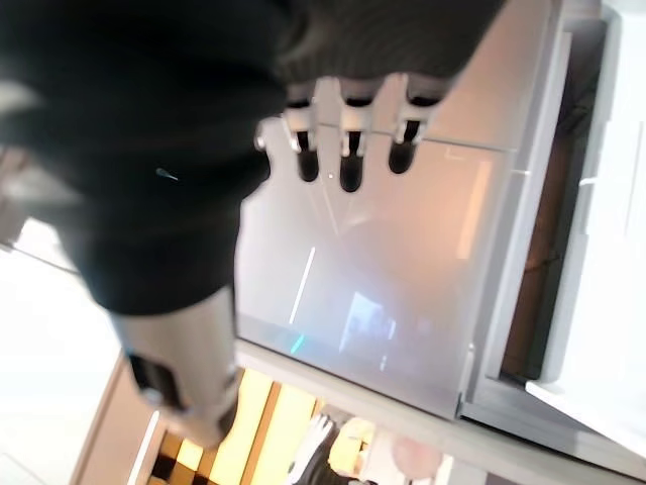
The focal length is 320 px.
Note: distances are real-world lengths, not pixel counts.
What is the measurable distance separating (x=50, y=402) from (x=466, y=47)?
1.085 m

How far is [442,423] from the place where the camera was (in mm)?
447

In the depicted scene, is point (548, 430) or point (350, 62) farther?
point (548, 430)

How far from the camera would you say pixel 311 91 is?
0.425 ft

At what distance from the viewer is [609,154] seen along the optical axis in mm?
523

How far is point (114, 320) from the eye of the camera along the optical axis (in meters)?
0.070

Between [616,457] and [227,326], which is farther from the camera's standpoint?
[616,457]

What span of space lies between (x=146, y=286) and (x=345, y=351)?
18.70 inches

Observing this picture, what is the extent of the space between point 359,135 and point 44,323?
1.027m

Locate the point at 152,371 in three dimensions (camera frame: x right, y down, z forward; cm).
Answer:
(-3.8, 2.8, 7.8)

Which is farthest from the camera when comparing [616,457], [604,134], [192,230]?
[604,134]

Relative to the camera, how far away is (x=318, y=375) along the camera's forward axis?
48.3 cm

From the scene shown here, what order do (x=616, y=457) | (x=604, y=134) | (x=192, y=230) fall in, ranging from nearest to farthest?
(x=192, y=230), (x=616, y=457), (x=604, y=134)

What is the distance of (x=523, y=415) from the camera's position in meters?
0.489

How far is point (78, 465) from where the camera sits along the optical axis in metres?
0.768

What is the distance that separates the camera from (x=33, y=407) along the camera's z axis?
2.660 feet

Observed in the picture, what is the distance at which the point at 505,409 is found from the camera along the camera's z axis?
49.6cm

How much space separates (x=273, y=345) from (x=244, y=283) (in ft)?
0.377

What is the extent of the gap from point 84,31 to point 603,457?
689 millimetres

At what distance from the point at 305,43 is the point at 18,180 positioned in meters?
0.061

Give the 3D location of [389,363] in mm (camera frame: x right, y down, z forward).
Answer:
(125, 162, 494)

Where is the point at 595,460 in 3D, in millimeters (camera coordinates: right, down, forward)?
(413, 290, 452)

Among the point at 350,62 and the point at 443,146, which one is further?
the point at 443,146
